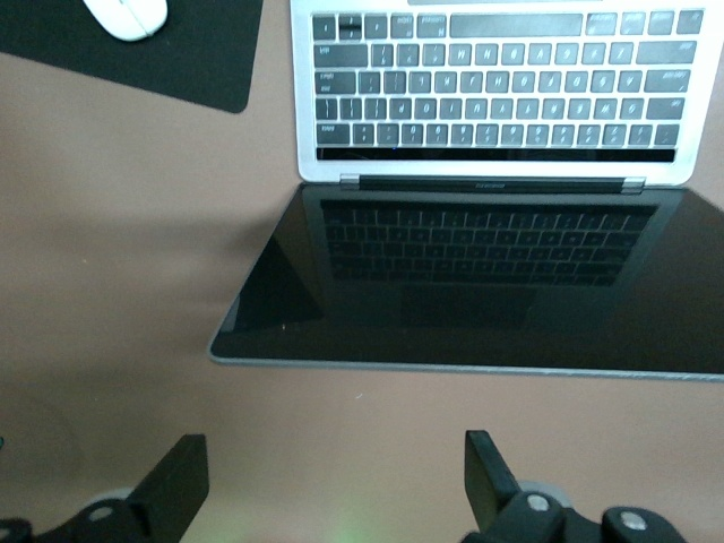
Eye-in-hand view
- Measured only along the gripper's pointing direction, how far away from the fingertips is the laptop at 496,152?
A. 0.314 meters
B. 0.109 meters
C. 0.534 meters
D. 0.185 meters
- D.
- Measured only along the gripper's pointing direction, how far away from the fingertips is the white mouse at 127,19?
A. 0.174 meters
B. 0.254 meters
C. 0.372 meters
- A.
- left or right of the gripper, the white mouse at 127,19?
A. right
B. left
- B.
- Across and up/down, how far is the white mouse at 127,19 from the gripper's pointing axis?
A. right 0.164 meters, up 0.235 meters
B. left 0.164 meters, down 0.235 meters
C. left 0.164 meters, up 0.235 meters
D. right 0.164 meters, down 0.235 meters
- C.
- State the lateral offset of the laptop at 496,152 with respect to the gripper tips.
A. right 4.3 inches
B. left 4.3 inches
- A.
